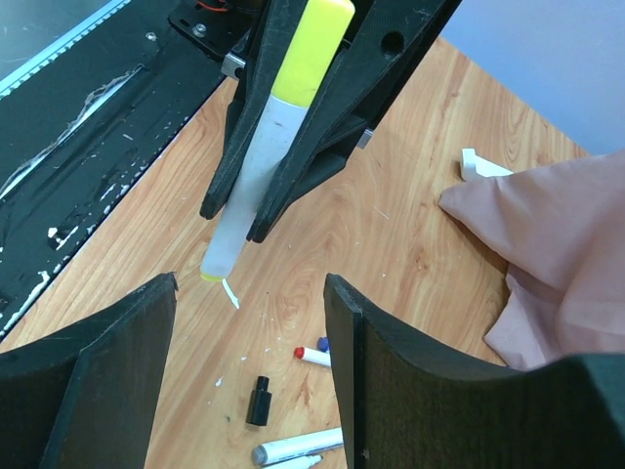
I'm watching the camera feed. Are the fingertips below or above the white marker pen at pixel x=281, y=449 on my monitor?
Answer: above
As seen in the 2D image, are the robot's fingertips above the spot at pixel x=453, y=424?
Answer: yes
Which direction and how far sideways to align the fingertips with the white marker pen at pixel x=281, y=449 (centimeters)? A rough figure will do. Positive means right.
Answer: 2
